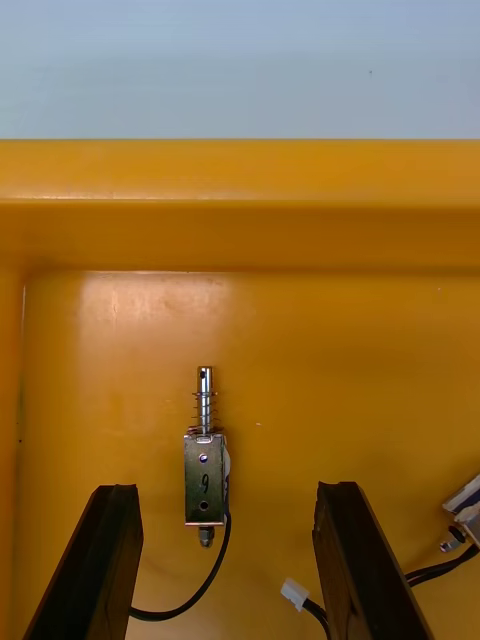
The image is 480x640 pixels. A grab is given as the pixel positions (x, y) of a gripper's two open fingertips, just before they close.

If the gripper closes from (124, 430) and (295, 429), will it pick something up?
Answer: Yes

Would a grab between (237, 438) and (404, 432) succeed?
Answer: No

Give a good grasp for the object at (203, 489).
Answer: [[150, 481], [270, 502]]

